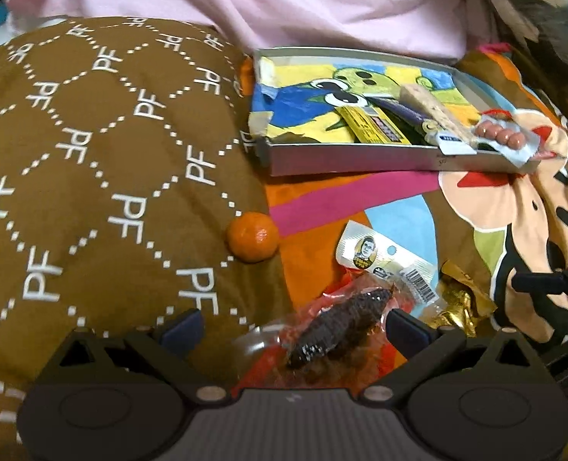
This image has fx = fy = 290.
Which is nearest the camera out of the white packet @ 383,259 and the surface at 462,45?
The white packet @ 383,259.
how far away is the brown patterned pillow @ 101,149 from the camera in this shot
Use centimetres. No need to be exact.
18 centimetres from the camera.
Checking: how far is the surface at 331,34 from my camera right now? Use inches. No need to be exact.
Close to 14 inches.
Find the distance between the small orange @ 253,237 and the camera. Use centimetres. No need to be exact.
The depth is 20 centimetres.
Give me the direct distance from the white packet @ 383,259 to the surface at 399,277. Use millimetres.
Somewhere around 19 millimetres.
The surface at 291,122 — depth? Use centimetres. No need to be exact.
The depth is 29 centimetres.
